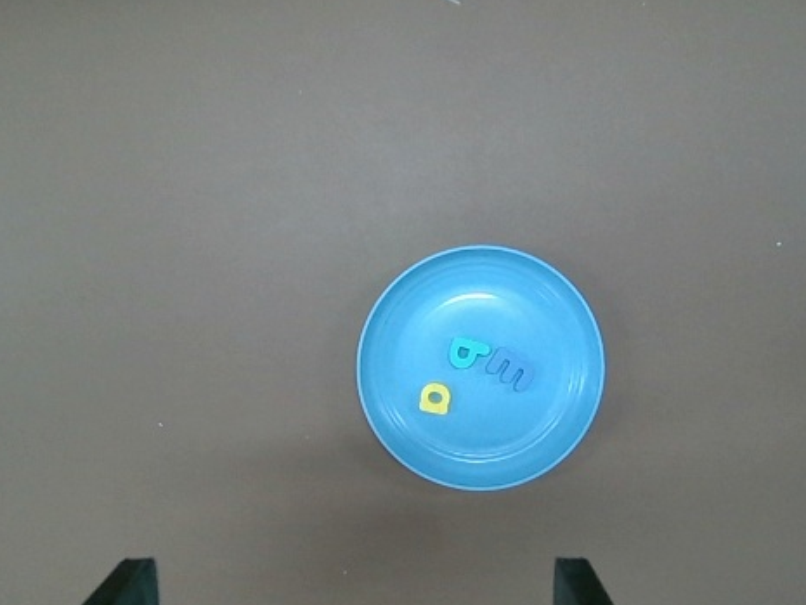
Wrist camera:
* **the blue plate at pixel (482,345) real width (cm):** 20
